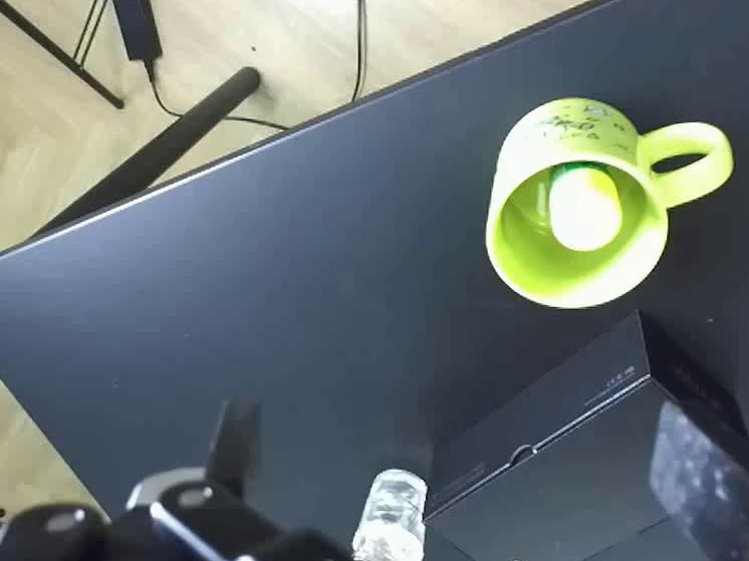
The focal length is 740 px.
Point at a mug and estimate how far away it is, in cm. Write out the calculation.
Position in the image: (567, 130)
Edge pixels: (585, 307), (625, 116)
Apparent span = √((625 - 585)² + (307 - 116)²) = 195 px
Actual span ≈ 10.8 cm
Depth = focal length × actual span / apparent span = 740 × 10.8 / 195 = 41.0 cm
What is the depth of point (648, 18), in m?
0.394
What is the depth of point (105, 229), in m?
0.560
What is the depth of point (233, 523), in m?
0.108
